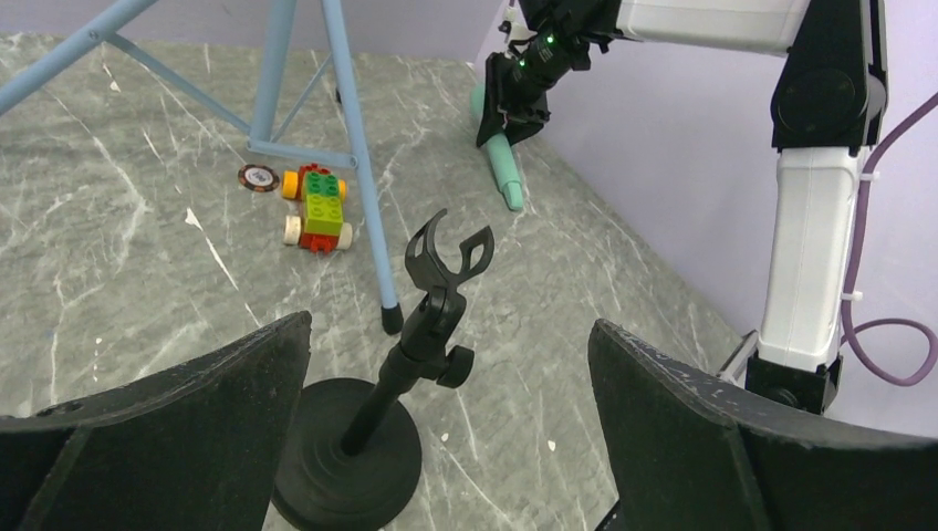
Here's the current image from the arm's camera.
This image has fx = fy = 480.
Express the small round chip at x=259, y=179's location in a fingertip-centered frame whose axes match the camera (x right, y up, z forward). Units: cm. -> (-20.8, 10.9, 33.9)
